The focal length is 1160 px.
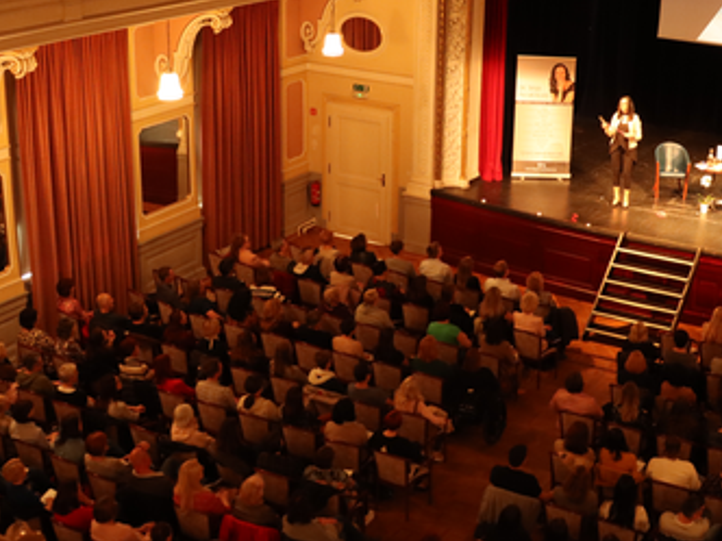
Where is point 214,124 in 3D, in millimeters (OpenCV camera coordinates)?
(-1830, -1834, 14659)

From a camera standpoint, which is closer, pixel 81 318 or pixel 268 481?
pixel 268 481

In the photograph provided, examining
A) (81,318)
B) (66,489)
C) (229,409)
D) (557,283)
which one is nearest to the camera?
(66,489)

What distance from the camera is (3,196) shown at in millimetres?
12455

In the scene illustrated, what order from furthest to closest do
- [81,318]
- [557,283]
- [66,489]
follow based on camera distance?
[557,283], [81,318], [66,489]

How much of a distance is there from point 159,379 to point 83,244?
3558mm

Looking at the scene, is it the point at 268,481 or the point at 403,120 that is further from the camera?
the point at 403,120

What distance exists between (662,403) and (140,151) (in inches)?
290

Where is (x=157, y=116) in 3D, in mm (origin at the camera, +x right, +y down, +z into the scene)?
(-2430, -1864, 14104)

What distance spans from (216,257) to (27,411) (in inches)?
199

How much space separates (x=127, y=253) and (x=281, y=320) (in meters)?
3.29

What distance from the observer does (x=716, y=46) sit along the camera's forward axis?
53.5 ft

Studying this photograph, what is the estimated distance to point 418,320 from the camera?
38.6 ft

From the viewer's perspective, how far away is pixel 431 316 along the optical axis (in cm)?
1180

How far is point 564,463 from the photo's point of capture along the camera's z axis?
8.74 metres

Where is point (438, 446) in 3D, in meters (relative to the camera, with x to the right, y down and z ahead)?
(0.70, 1.57, 10.46)

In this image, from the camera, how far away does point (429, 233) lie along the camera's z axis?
1564cm

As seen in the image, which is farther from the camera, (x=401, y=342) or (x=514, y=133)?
(x=514, y=133)

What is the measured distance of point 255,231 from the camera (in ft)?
51.8

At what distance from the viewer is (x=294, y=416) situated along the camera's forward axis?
9.37 meters

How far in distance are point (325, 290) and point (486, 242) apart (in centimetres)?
343

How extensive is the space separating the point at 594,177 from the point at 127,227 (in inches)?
250

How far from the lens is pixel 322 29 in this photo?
15.5m
